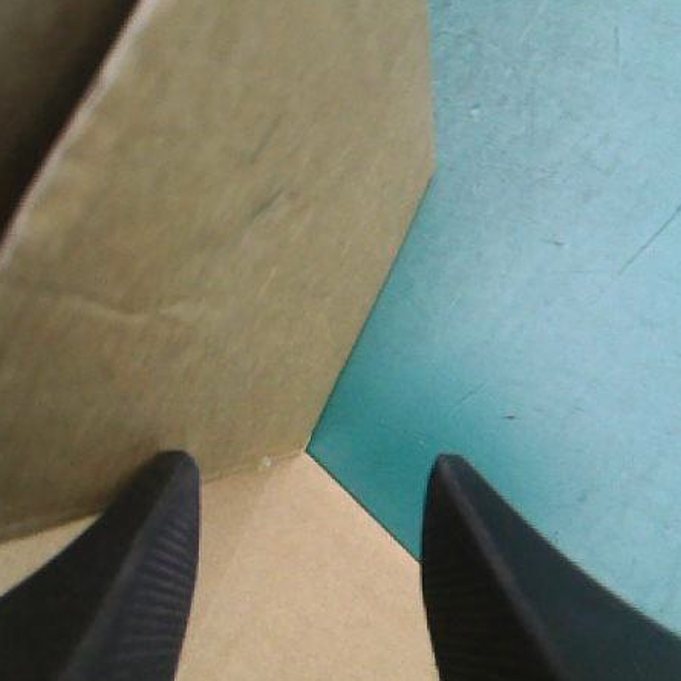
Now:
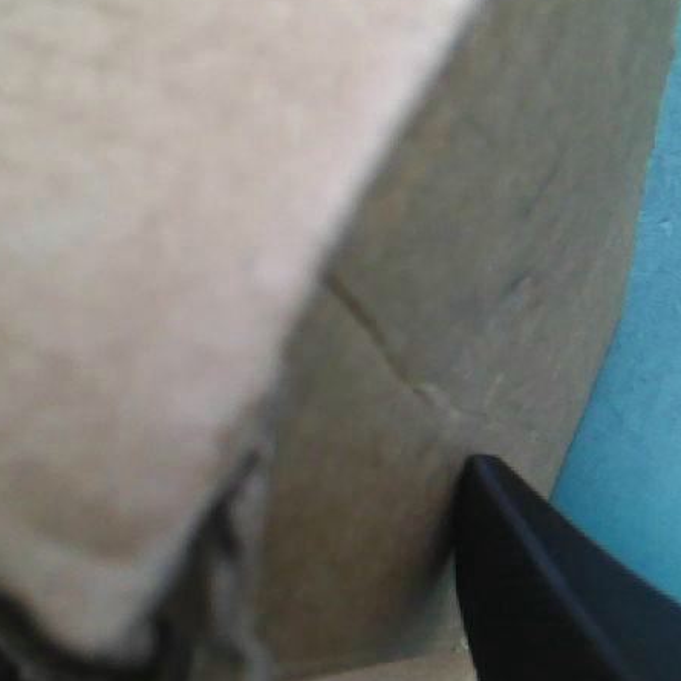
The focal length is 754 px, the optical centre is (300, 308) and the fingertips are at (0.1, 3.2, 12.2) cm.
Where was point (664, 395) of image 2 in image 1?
[449, 268]
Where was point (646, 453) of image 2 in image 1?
[426, 316]
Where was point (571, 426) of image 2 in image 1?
[377, 279]
